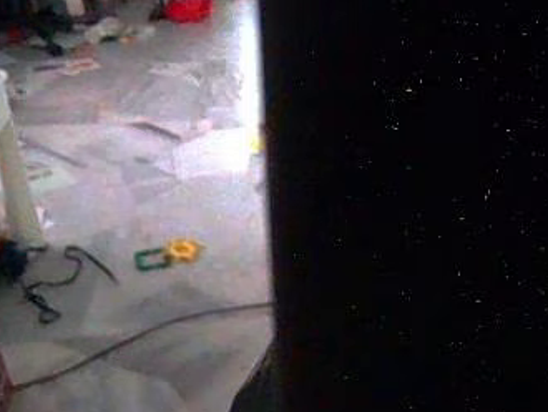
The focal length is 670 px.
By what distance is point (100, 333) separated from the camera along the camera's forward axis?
132.0cm

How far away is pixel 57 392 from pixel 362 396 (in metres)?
1.220

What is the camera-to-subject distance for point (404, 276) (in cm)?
6.7

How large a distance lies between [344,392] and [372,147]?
2.7 centimetres

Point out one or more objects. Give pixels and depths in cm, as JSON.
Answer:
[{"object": "dark handle", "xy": [503, 240], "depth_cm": 6.3}]

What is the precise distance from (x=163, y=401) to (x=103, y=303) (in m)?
0.308

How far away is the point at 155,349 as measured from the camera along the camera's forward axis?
127.2cm

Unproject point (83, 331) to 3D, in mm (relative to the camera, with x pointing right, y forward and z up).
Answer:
(-349, 1326, -236)

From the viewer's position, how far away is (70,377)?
1.226 meters

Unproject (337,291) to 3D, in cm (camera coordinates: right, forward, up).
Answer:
(0.7, 6.9, -0.9)

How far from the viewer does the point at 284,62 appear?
0.216 ft

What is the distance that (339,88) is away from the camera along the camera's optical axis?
0.065 meters

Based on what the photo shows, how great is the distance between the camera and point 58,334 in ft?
4.332

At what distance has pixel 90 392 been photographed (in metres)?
1.192
